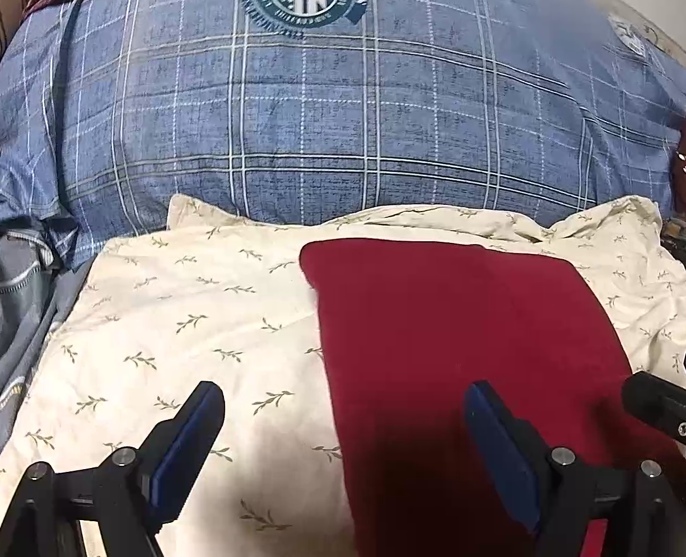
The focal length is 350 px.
Depth of the point at (x=306, y=339) from the viewer? Answer in a sentence. Answer: The point at (x=306, y=339) appears at a camera distance of 240 mm.
Which has more distance from the camera: the point at (x=410, y=214) or the point at (x=367, y=393)? Answer in a sentence. Answer: For the point at (x=367, y=393) versus the point at (x=410, y=214), the deeper object is the point at (x=410, y=214).
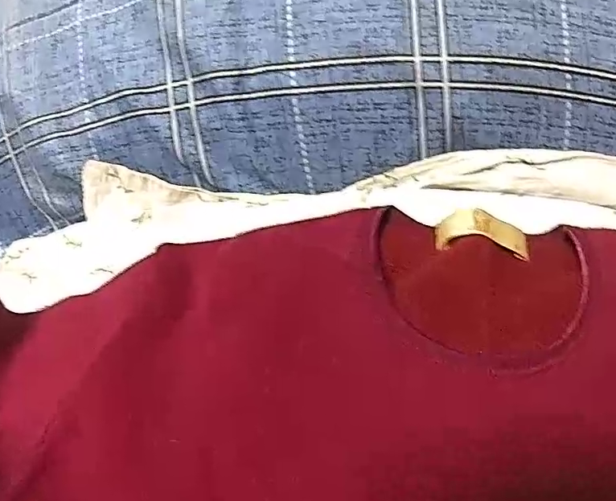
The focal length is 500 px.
Depth of the point at (x=285, y=108) from the viewer? Answer in a sentence. Answer: The point at (x=285, y=108) appears at a camera distance of 286 mm.
Which has more distance from the camera: the point at (x=246, y=492) or the point at (x=535, y=18)? Answer in a sentence. Answer: For the point at (x=535, y=18) versus the point at (x=246, y=492), the deeper object is the point at (x=535, y=18).
